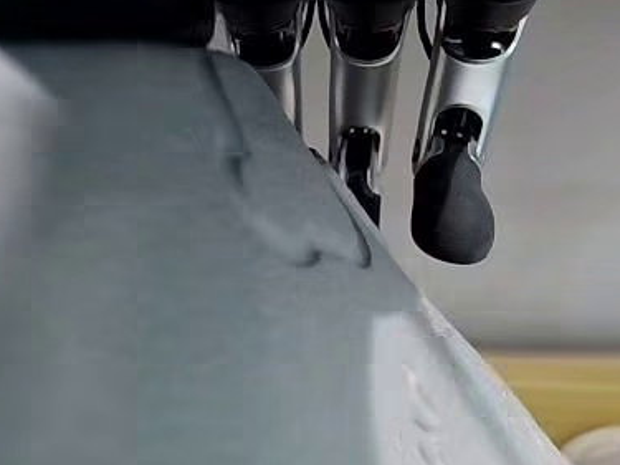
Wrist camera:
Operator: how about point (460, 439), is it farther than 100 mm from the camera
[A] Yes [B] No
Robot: B
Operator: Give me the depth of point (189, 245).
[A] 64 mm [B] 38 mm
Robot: A
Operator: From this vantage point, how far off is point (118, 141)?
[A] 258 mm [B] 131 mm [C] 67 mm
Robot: C
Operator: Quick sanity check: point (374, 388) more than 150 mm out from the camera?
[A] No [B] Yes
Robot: A
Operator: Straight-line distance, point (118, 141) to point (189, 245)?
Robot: 16 mm
